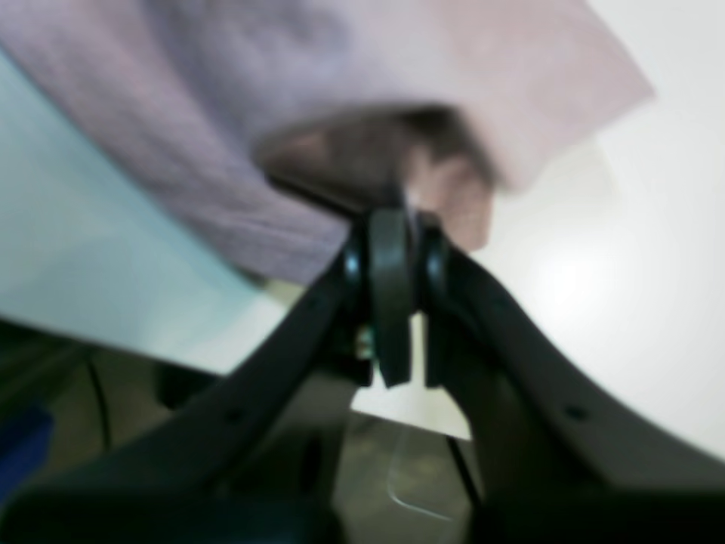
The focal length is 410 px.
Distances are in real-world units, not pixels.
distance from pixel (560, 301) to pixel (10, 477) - 36.0 cm
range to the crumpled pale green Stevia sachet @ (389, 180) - not found
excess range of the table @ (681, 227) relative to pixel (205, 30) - 3.3 cm
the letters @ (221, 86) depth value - not in this picture
